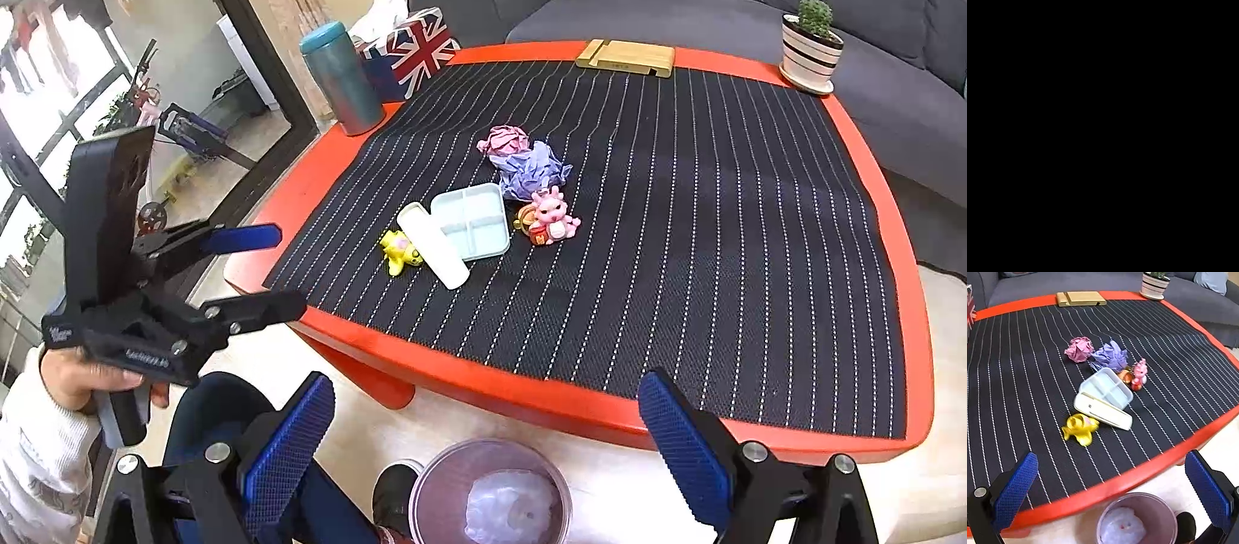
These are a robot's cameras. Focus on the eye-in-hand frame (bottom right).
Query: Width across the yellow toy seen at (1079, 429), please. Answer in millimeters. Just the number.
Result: 31
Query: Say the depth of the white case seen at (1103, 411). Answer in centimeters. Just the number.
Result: 21.0
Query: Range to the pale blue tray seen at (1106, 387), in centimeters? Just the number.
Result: 24.0
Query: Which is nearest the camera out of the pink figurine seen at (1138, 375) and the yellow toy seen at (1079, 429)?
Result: yellow toy
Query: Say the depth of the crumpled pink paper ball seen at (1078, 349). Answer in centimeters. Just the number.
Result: 26.1
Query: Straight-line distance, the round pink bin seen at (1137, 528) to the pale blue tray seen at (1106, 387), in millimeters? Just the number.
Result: 523
